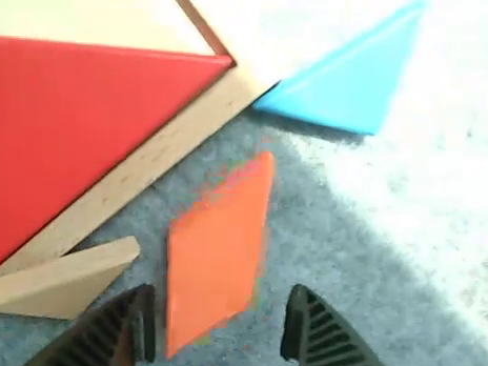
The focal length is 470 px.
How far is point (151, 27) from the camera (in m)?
0.12
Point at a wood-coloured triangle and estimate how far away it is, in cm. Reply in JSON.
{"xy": [51, 280], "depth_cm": 14.0}
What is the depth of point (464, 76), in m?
0.13
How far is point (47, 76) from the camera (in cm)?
12.0
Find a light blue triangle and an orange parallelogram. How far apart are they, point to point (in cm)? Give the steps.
Light blue triangle: pixel (350, 75), depth ≈ 12.2 cm
Orange parallelogram: pixel (219, 251), depth ≈ 13.8 cm
Difference in the image plane ≈ 5.7 cm
Depth difference = 13.8 − 12.2 = 1.6 cm
Distance = √(difference in the image plane² + depth difference²) = √(5.7² + 1.6²) = 5.9 cm
